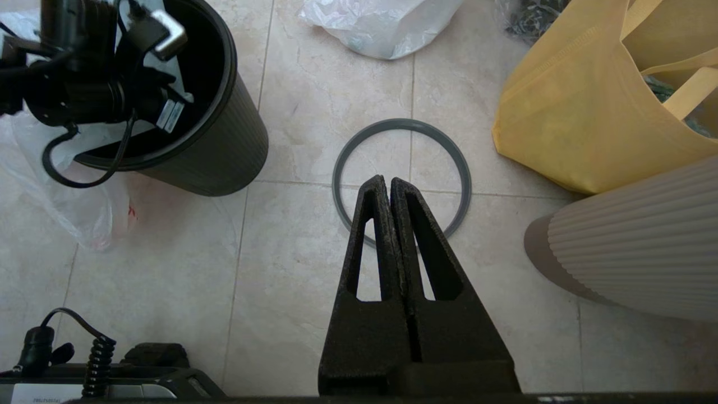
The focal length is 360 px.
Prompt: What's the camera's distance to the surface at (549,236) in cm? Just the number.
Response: 56.9

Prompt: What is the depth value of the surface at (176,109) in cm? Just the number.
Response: 42.7

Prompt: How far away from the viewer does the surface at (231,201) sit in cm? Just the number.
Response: 67.9

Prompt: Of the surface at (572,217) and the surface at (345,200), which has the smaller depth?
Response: surface at (572,217)

